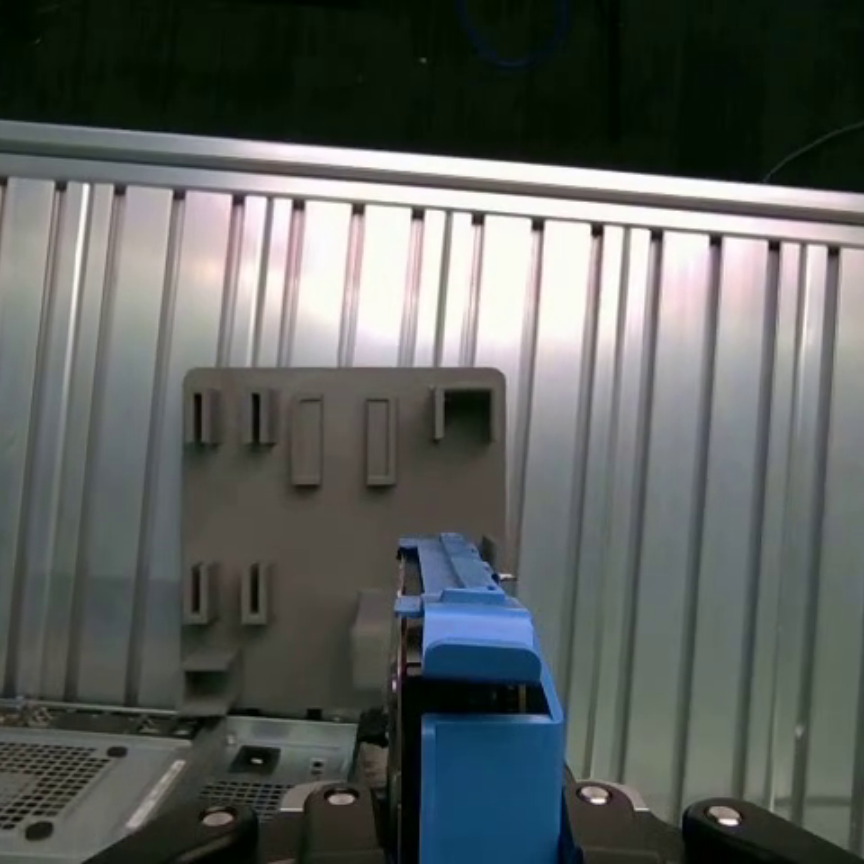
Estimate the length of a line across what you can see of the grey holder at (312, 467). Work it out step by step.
Physical span ≈ 21.7 cm
Edges: (346, 369), (346, 708)
Apparent span = 708 − 369 = 339 px
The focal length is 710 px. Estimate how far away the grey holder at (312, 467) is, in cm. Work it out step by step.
Depth = focal length × physical span / apparent span = 710 × 21.7 / 339 = 45.4 cm
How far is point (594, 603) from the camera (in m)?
0.464
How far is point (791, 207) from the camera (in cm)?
47.1
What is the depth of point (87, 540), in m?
0.460
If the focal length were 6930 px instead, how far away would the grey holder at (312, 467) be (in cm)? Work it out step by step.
Depth = focal length × physical span / apparent span = 6930 × 21.7 / 339 = 443.6 cm
